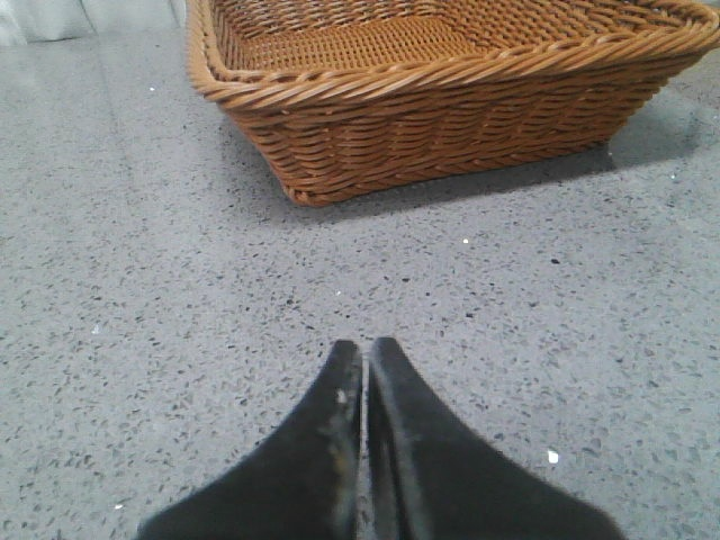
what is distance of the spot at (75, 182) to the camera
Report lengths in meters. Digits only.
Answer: 0.299
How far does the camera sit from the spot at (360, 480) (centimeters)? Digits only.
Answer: 14.5
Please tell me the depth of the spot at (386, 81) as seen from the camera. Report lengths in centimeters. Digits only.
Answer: 20.5
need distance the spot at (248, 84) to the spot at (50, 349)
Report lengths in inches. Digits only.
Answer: 4.6
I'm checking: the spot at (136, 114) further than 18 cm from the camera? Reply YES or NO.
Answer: YES.
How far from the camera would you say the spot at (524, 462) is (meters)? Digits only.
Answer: 0.149
